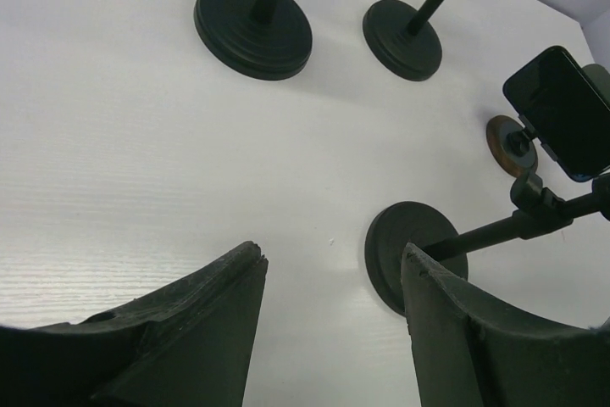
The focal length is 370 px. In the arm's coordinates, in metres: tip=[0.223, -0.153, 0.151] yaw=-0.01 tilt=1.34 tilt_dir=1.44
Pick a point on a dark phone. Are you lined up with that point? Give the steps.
Dark phone: at (551, 93)
Spot straight below the gripper: (245, 301)
Error right in the image ≈ 0.295 m
Error up in the image ≈ 0.243 m
Image right, in the arm's axes = (cos(yaw), sin(yaw)) = (cos(-0.01), sin(-0.01)) = (1.000, -0.010)
Image up, in the arm's axes = (-sin(yaw), cos(yaw)) = (0.010, 1.000)
Move = error right * image right + error up * image up = 0.295 * (1.000, -0.010) + 0.243 * (0.010, 1.000) = (0.297, 0.240) m
Target = tip + move = (0.223, -0.153) + (0.297, 0.240) = (0.520, 0.087) m
Distance to move = sqrt(0.297^2 + 0.240^2) = 0.382 m
Lined up (within 0.02 m)? 0.382 >= 0.02, so no
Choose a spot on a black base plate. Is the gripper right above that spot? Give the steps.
Black base plate: at (264, 50)
Spot straight below the gripper: (245, 301)
Error right in the image ≈ -0.013 m (measured in the arm's xy plane; from this camera angle, the point appears right of the landing spot)
Error up in the image ≈ 0.222 m
Image right, in the arm's axes = (cos(yaw), sin(yaw)) = (cos(-0.01), sin(-0.01)) = (1.000, -0.010)
Image up, in the arm's axes = (-sin(yaw), cos(yaw)) = (0.010, 1.000)
Move = error right * image right + error up * image up = -0.013 * (1.000, -0.010) + 0.222 * (0.010, 1.000) = (-0.011, 0.222) m
Target = tip + move = (0.223, -0.153) + (-0.011, 0.222) = (0.212, 0.069) m
Distance to move = sqrt((-0.011)^2 + 0.222^2) = 0.222 m
Lined up (within 0.02 m)? 0.222 >= 0.02, so no
